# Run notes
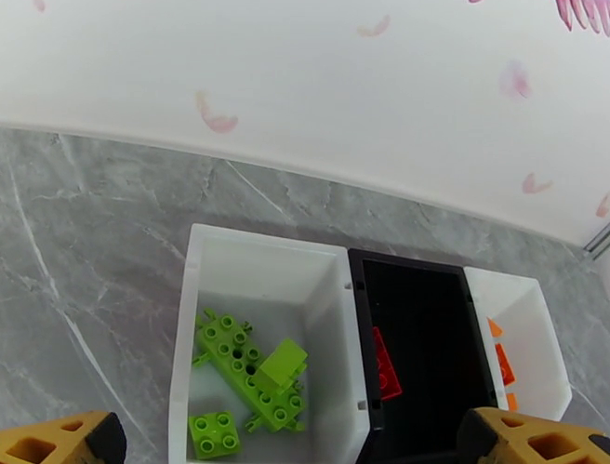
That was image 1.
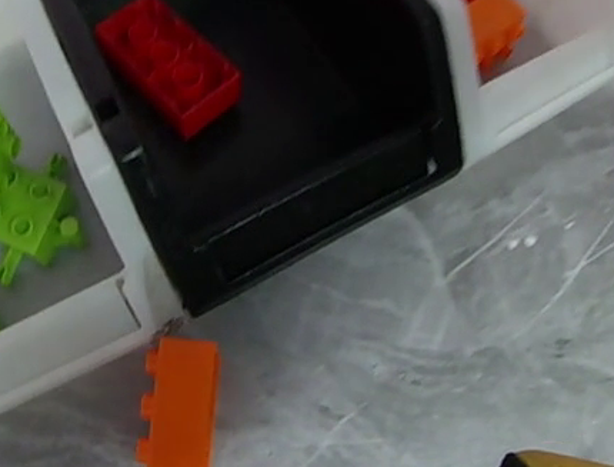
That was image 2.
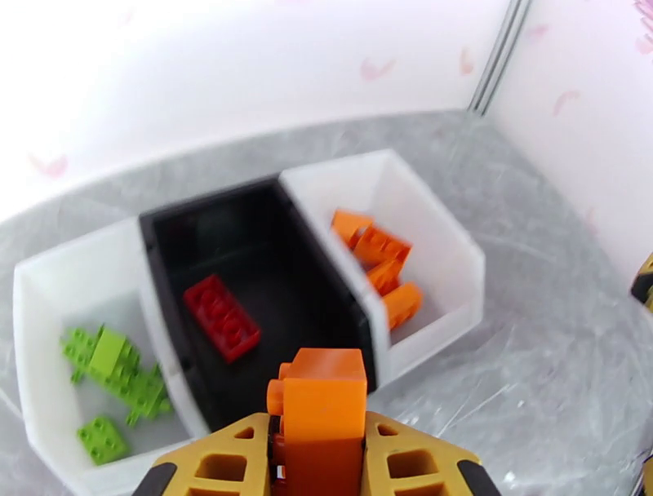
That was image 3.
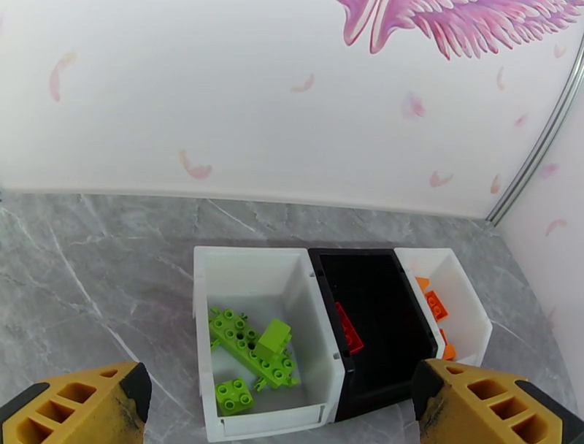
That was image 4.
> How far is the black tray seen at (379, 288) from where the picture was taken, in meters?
Around 0.377 meters.
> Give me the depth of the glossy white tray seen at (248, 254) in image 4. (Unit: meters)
It's about 0.309 meters away.
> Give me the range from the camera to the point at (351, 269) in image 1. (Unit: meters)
0.294 meters from the camera.
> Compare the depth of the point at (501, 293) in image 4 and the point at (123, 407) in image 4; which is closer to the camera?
The point at (123, 407) in image 4.
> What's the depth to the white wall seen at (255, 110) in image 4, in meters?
About 0.405 meters.
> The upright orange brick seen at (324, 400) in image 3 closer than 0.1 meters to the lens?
yep
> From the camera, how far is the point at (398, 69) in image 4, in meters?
I'd estimate 0.394 meters.
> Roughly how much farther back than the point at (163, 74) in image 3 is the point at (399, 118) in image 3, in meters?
Around 0.197 meters, I think.
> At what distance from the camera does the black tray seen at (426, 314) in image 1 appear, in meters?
Approximately 0.363 meters.
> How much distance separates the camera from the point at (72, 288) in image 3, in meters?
It's 0.231 meters away.
